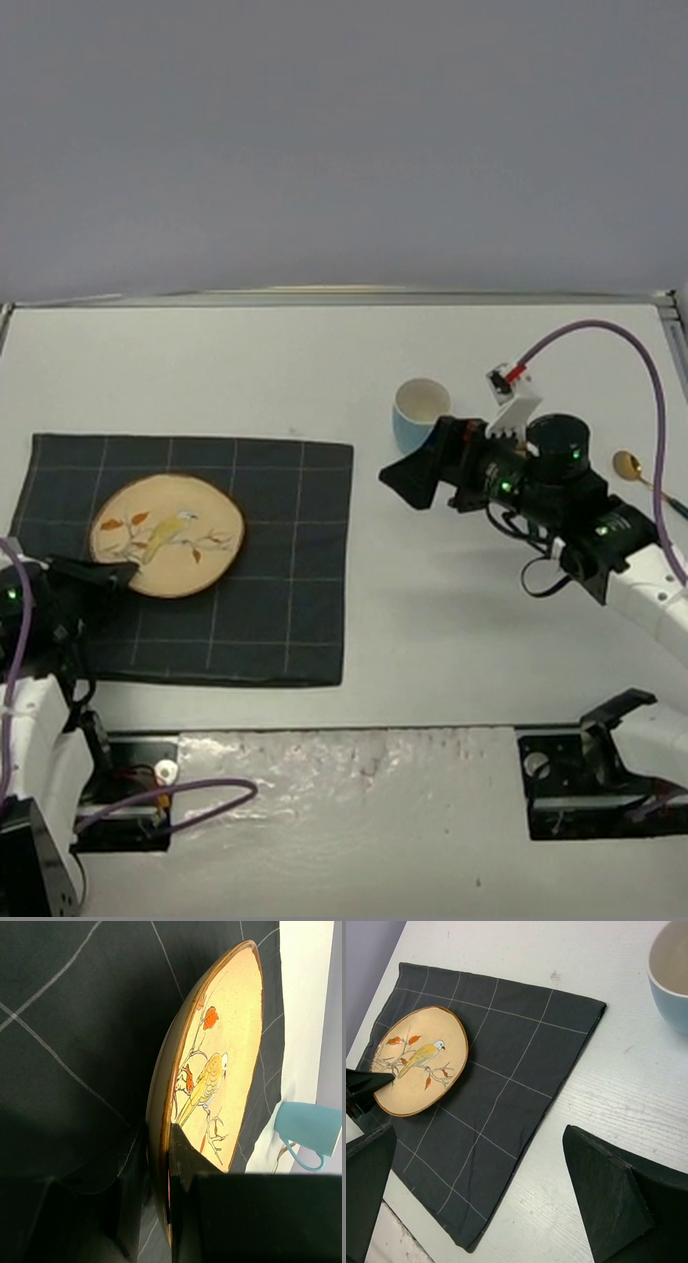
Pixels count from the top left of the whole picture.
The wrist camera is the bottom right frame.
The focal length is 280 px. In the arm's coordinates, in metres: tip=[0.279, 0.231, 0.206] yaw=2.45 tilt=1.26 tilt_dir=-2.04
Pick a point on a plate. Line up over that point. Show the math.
Plate: at (419, 1059)
Where the gripper would land: (588, 1158)
Error right in the picture ≈ -0.258 m
Error up in the picture ≈ 0.183 m
Picture right, in the arm's axes = (cos(yaw), sin(yaw)) = (cos(2.45), sin(2.45)) = (-0.770, 0.638)
Picture up, in the arm's axes = (-sin(yaw), cos(yaw)) = (-0.638, -0.770)
Move = error right × picture right + error up × picture up = -0.258 × (-0.770, 0.638) + 0.183 × (-0.638, -0.770) = (0.082, -0.306) m
New position = tip + move = (0.279, 0.231) + (0.082, -0.306) = (0.361, -0.075) m
Distance to move = √(0.082² + (-0.306)²) = 0.317 m
Lined up before moving (within 0.02 m)? 0.317 ≥ 0.02, so no
